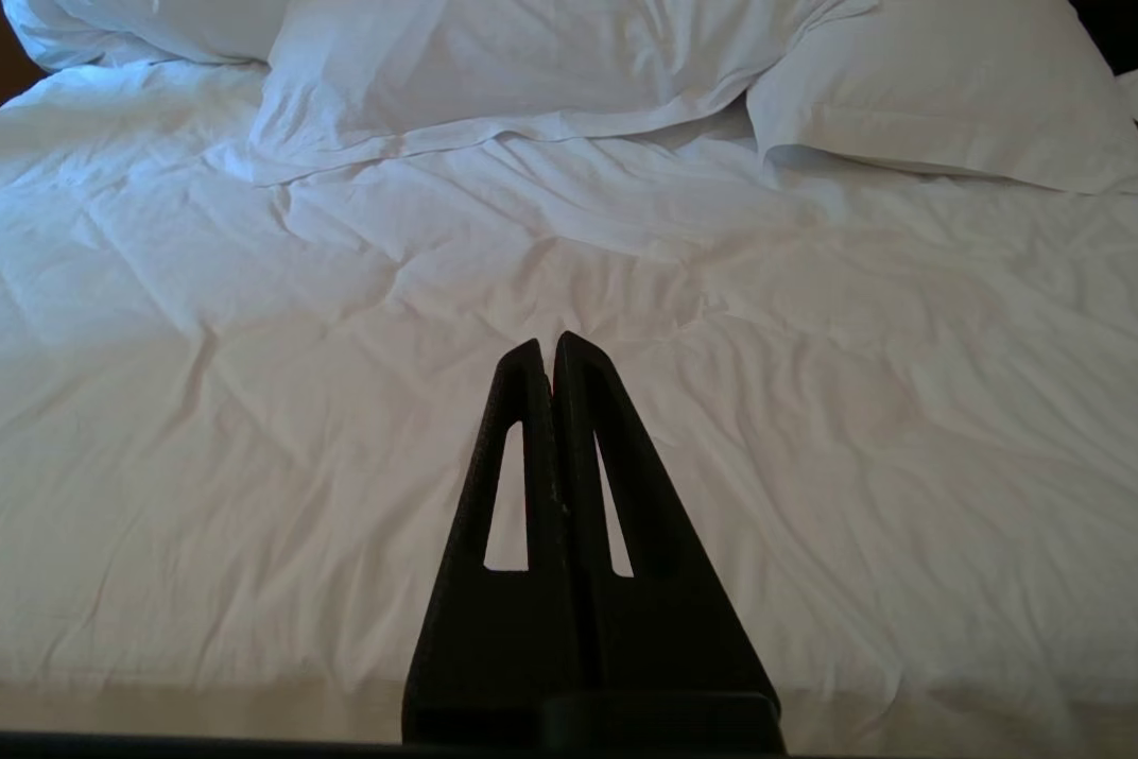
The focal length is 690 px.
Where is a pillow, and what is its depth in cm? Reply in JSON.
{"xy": [933, 86], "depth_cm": 73.6}
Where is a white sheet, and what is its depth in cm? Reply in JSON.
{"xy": [154, 357], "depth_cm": 59.0}
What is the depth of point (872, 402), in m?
0.533
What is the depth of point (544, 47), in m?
0.839
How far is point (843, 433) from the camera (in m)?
0.511
